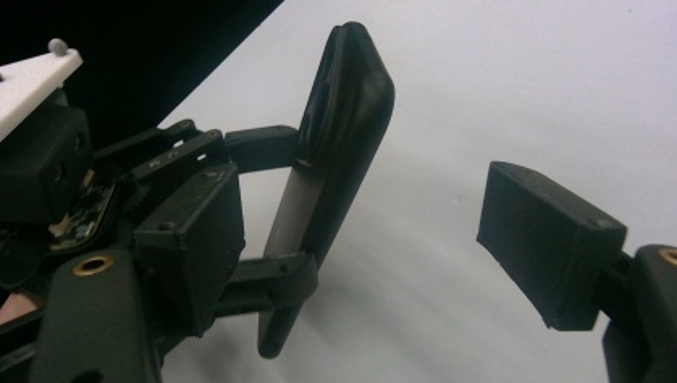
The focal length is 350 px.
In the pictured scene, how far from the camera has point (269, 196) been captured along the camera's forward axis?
12.36 inches

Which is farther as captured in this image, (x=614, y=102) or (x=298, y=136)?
(x=614, y=102)

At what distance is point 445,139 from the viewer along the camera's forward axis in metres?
0.269

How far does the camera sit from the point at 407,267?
22.7 cm

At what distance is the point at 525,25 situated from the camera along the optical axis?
299mm

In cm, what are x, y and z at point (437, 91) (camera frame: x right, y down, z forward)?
(8.4, -8.6, 30.0)

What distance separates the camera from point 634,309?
2.43 inches

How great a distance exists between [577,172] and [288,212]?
178mm

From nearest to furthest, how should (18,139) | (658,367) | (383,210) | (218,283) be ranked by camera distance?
(658,367) → (218,283) → (18,139) → (383,210)

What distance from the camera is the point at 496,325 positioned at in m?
0.189

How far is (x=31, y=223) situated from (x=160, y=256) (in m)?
0.087

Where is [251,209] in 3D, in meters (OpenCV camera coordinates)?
(-0.079, 0.016, 0.315)

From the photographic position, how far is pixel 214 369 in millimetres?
244

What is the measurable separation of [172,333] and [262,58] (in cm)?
43.6

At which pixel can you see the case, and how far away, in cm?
(335,160), 12.6 cm

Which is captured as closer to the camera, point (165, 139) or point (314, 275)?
point (314, 275)

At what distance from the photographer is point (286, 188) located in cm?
18.9

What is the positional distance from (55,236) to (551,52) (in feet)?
1.087
